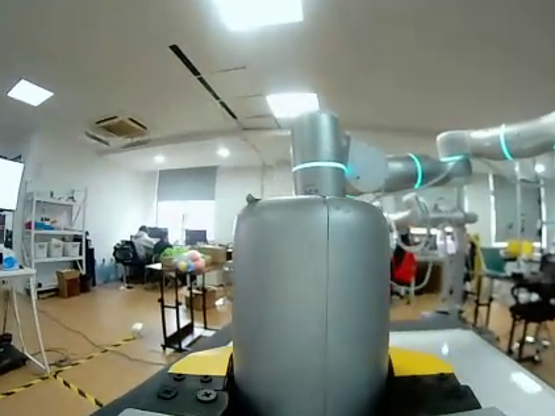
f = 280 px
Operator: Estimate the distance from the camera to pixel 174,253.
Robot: 2.21 m
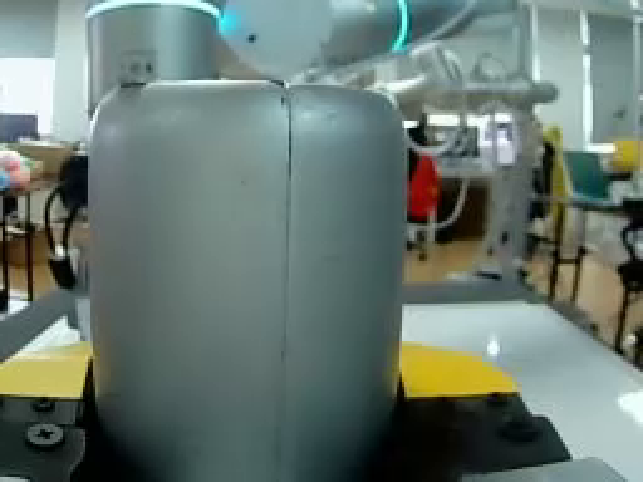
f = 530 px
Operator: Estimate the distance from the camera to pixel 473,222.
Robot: 4.63 m
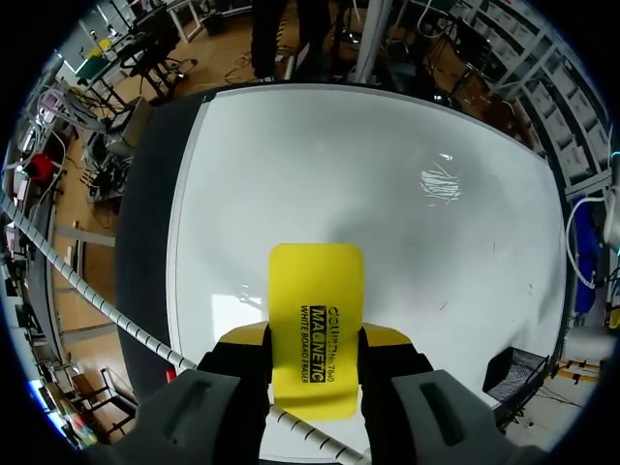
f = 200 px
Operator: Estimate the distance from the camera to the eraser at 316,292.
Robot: 0.09 m
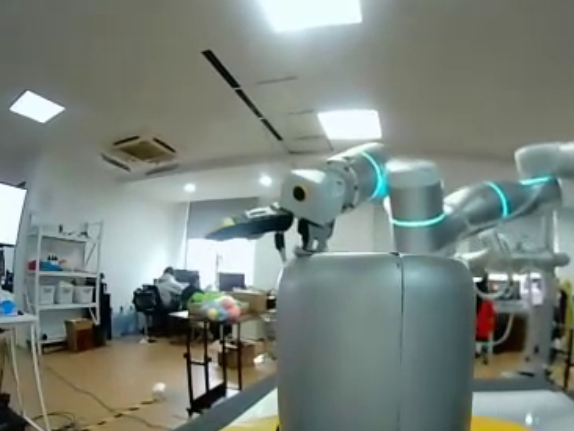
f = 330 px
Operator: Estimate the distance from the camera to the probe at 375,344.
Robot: 0.07 m
